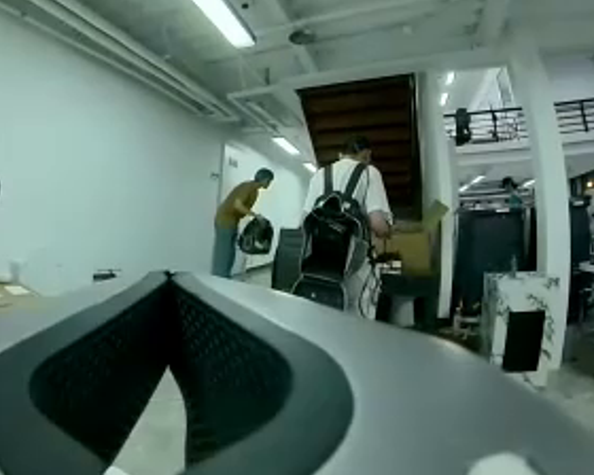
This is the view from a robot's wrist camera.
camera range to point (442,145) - 9.6 ft
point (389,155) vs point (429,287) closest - point (429,287)
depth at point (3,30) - 3.9 ft
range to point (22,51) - 4.5 ft
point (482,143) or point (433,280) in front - point (433,280)
